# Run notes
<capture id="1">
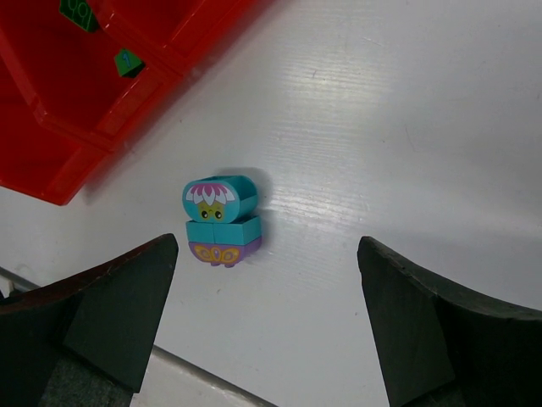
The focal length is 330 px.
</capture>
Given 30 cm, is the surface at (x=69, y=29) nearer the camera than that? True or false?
false
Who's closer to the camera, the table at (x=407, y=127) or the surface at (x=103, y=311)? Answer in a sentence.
In this photo, of the table at (x=407, y=127) and the surface at (x=103, y=311), the one closer to the camera is the surface at (x=103, y=311).
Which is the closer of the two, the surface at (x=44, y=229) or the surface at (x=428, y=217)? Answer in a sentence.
Between the surface at (x=44, y=229) and the surface at (x=428, y=217), the one closer to the camera is the surface at (x=428, y=217).
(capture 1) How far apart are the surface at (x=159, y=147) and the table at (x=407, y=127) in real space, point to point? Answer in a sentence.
As the crow flies, the surface at (x=159, y=147) to the table at (x=407, y=127) is 24.3 cm.
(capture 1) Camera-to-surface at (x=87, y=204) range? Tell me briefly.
The scene depth at the surface at (x=87, y=204) is 42.1 cm.
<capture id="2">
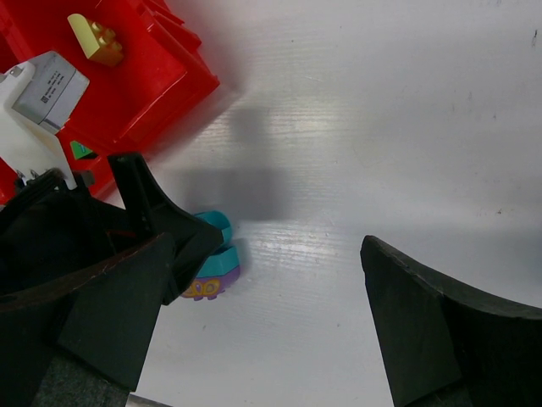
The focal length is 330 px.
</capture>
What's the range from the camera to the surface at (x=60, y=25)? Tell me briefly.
The surface at (x=60, y=25) sits 31.9 cm from the camera.
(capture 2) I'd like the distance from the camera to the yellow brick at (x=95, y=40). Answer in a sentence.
Looking through the camera, the yellow brick at (x=95, y=40) is about 30.9 cm away.
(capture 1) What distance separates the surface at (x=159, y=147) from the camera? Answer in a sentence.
Along the camera's viewing axis, the surface at (x=159, y=147) is 34.8 cm out.
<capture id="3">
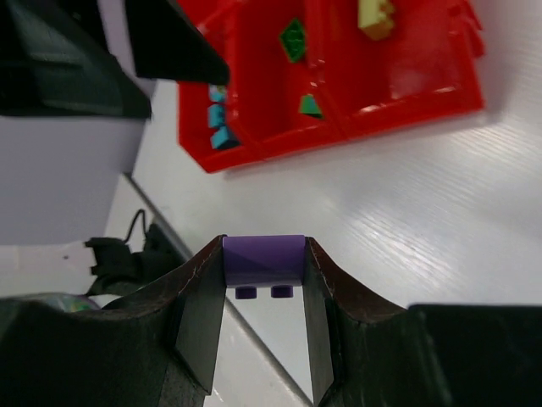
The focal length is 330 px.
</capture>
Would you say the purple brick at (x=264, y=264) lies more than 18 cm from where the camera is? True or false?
false
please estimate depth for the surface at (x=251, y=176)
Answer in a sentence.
The z-distance from the camera to the surface at (x=251, y=176) is 47.1 cm.
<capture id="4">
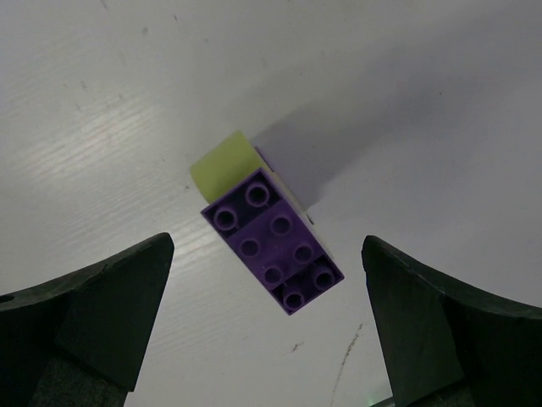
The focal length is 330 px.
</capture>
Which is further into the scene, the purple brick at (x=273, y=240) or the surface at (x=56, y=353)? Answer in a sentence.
Checking the purple brick at (x=273, y=240) against the surface at (x=56, y=353), the farther from the camera turns out to be the purple brick at (x=273, y=240).
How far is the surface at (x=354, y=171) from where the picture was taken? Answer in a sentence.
From where the picture was taken, the surface at (x=354, y=171) is about 23.3 cm away.
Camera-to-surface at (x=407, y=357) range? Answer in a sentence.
The surface at (x=407, y=357) lies at roughly 9.8 cm from the camera.
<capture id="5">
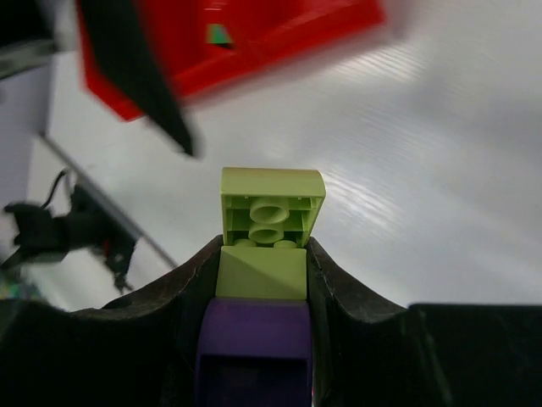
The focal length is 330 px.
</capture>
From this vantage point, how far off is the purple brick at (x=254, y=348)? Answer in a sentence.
Seen from the camera, the purple brick at (x=254, y=348) lies at a depth of 9.0 cm.
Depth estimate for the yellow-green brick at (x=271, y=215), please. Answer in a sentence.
The yellow-green brick at (x=271, y=215) appears at a camera distance of 11.6 cm.
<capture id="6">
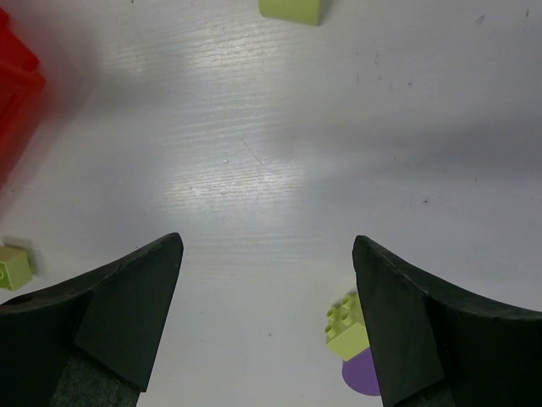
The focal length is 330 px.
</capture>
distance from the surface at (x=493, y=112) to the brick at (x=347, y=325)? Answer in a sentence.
A straight line from the surface at (x=493, y=112) to the brick at (x=347, y=325) would be 15.4 cm long.
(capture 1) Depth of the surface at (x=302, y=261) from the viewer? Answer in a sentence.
From where the picture was taken, the surface at (x=302, y=261) is about 30.0 cm away.
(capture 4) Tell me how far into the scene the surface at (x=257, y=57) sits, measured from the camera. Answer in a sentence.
Seen from the camera, the surface at (x=257, y=57) lies at a depth of 20.7 cm.
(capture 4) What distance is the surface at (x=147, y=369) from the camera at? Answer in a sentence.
The surface at (x=147, y=369) lies at roughly 26.3 cm from the camera.
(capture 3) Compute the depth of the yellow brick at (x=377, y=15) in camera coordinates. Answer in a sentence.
Measured from the camera, the yellow brick at (x=377, y=15) is 30.6 cm away.
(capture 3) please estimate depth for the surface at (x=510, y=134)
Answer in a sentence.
The surface at (x=510, y=134) has a depth from the camera of 26.1 cm.
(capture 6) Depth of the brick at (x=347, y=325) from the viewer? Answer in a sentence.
The z-distance from the camera to the brick at (x=347, y=325) is 22.0 cm.
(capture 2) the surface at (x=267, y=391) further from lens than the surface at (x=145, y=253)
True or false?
true
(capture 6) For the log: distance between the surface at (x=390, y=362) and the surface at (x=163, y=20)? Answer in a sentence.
The actual distance between the surface at (x=390, y=362) and the surface at (x=163, y=20) is close to 20.9 cm.
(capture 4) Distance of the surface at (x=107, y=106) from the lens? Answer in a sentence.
The camera's distance to the surface at (x=107, y=106) comes out to 20.7 cm.
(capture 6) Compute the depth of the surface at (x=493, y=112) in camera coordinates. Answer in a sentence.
The z-distance from the camera to the surface at (x=493, y=112) is 17.8 cm.
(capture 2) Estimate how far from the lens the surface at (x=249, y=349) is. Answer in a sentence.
The range from the camera to the surface at (x=249, y=349) is 33.8 cm.
